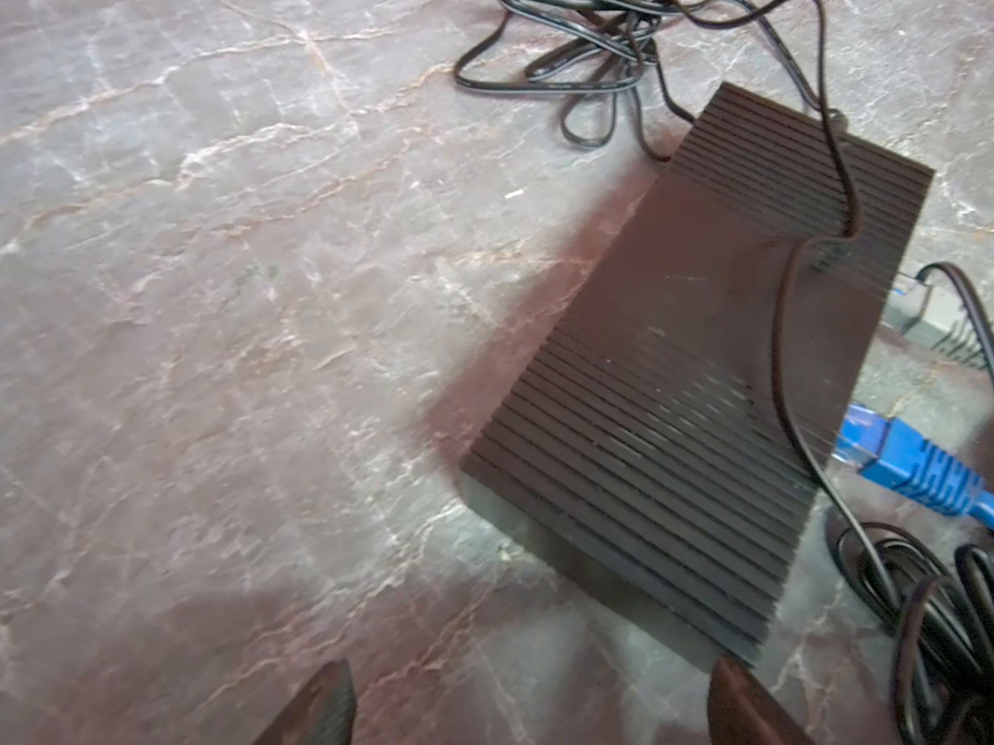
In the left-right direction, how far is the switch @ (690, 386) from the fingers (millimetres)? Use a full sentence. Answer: The left/right gap between the gripper fingers and the switch @ (690, 386) measures 37 mm to the right.
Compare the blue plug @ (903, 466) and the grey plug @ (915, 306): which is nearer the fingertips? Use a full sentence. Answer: Comparing distances from the fingertips to the blue plug @ (903, 466) and to the grey plug @ (915, 306), the shorter one belongs to the blue plug.
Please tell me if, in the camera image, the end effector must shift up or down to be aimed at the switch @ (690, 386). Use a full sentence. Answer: In the camera picture, the jaws need to travel toward the switch @ (690, 386) by going up.
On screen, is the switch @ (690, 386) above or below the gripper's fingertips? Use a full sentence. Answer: The switch @ (690, 386) appears above the gripper's fingertips in the image.
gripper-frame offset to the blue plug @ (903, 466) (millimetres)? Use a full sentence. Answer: In the end effector's own frame, reaching the blue plug @ (903, 466) takes a move of 88 mm to the right, 21 mm up and 37 mm forward.
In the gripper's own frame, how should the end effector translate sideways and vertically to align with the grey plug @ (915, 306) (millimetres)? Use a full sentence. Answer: The alignment correction needed for the grey plug @ (915, 306) in the gripper's own frame is 105 mm to the right and 46 mm up.
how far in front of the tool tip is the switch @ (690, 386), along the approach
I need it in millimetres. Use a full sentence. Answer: In the pointing direction, the distance still to close between the jaws and the switch @ (690, 386) is 43 mm.
